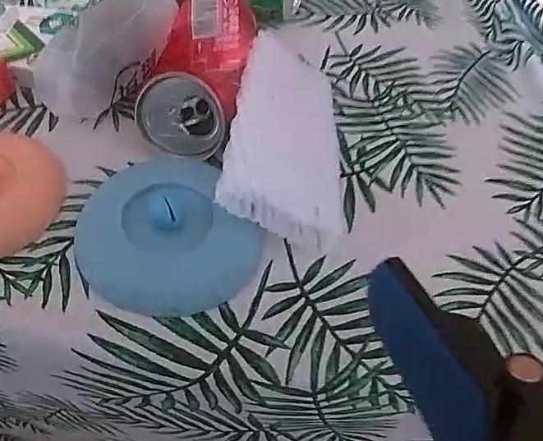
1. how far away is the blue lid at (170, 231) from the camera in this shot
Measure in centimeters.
roughly 25 cm
